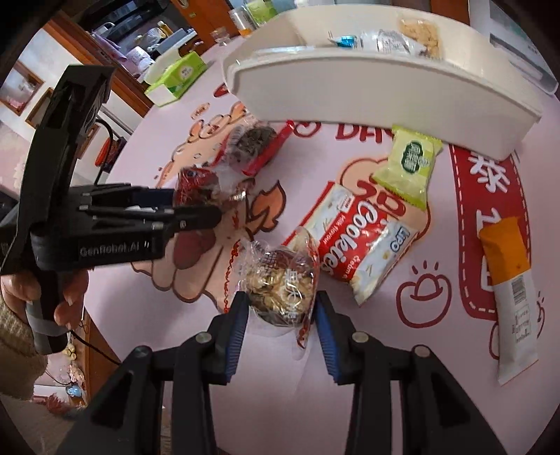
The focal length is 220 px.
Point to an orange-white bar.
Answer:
[510, 290]

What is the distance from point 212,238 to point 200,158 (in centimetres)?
11.9

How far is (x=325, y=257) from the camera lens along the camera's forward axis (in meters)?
0.14

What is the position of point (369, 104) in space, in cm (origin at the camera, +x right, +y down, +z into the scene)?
(7.6, -11.7, 14.5)

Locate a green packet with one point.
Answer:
[409, 165]

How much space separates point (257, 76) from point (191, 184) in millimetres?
114

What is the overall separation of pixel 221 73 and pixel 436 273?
0.49m

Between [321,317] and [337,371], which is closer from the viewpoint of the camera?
[337,371]

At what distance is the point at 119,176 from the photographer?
0.34m

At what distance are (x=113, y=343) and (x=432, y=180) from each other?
0.42m

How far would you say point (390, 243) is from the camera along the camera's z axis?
124mm

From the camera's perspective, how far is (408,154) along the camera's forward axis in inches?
5.45

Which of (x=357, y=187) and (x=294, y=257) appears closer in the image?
(x=294, y=257)

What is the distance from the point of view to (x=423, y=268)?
0.416 ft

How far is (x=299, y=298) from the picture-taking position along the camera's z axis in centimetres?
10.3

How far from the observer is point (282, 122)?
0.21 meters

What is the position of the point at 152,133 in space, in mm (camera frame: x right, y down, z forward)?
(-265, -221, 343)

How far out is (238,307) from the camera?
0.10 meters

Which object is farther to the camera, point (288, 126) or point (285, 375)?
point (288, 126)
